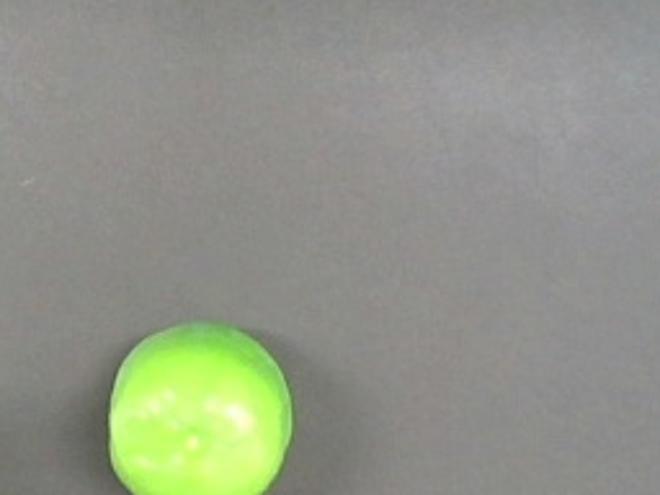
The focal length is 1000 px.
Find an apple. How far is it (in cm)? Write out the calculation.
Location: (199, 421)
Endpoints: (109, 422), (292, 422)
Apparent size = 292 - 109 = 183 px
True size ≈ 7.3 cm
Distance from the camera = focal length × true size / apparent size = 1000 × 7.3 / 183 = 39.9 cm
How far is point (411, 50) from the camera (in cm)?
42.3
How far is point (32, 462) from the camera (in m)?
0.453
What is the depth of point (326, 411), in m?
0.447
